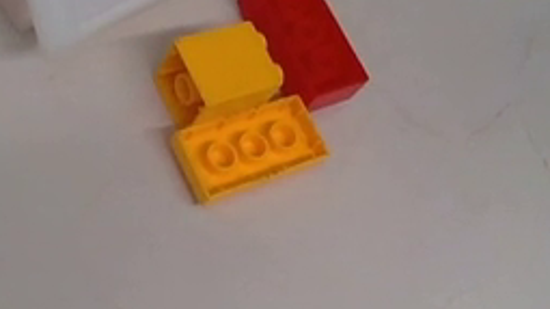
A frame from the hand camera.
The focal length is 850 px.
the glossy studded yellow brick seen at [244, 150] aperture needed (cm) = 3.0
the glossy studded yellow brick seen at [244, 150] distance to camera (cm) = 35.4
